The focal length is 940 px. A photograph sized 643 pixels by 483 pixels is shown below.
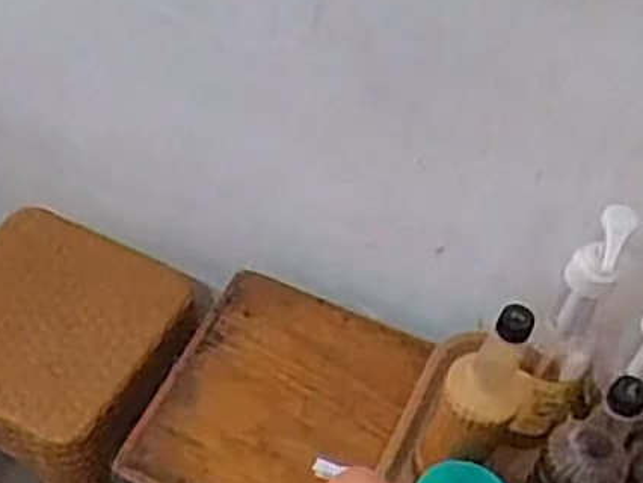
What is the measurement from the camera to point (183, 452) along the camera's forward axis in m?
0.99

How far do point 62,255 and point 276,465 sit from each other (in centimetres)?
37.7

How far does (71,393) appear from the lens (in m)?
1.05

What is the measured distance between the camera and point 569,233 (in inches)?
39.70

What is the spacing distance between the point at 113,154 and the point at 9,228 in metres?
0.17

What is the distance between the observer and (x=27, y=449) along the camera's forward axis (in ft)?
3.41

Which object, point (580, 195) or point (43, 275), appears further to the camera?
point (43, 275)

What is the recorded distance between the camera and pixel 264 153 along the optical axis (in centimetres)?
110.8

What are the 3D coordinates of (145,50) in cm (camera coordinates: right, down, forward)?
(-20.4, -22.1, 107.7)

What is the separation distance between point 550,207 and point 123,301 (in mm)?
515

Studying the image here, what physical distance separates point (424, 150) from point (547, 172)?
0.13m

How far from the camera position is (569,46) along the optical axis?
823 mm

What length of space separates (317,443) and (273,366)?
0.10 metres

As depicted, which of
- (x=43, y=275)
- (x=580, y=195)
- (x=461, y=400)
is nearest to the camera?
(x=461, y=400)

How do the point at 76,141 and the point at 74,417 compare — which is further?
the point at 76,141

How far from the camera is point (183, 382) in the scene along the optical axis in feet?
3.37

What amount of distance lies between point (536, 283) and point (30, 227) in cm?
61.8

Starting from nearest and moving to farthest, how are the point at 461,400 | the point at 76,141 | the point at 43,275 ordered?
the point at 461,400
the point at 43,275
the point at 76,141

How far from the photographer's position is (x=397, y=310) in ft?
3.90

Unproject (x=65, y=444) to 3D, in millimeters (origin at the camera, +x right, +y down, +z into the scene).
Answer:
(-280, 221, 1023)

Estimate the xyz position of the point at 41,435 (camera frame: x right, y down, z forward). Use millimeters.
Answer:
(-305, 211, 1018)

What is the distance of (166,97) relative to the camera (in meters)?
1.12
